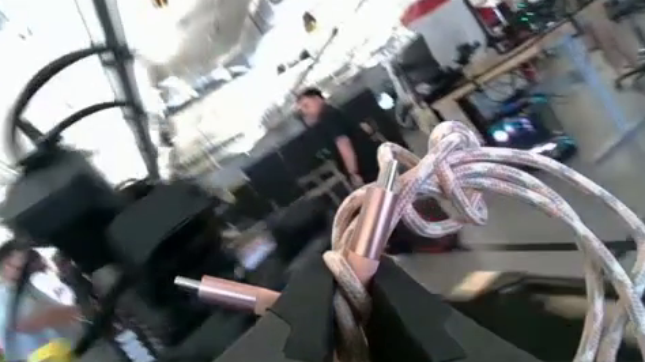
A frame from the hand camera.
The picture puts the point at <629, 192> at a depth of 223cm.
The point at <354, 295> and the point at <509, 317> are 64cm apart.
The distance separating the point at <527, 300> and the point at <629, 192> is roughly 201cm.
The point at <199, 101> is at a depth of 431cm.
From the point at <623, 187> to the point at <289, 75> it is 292cm.
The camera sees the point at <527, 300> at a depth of 65cm.
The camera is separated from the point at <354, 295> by 9cm.
